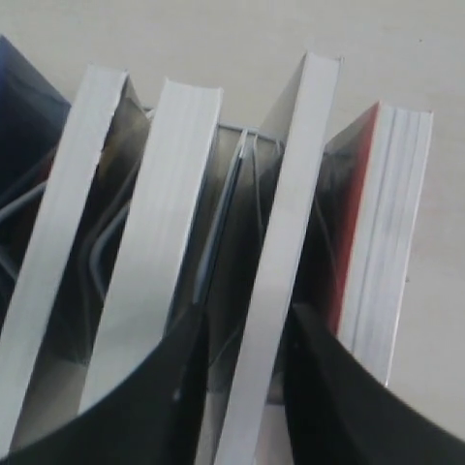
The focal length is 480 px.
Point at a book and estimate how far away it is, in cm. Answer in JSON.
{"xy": [179, 145], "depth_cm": 13.6}
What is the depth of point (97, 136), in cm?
13.8
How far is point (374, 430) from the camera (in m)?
0.068
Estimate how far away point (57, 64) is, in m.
0.355
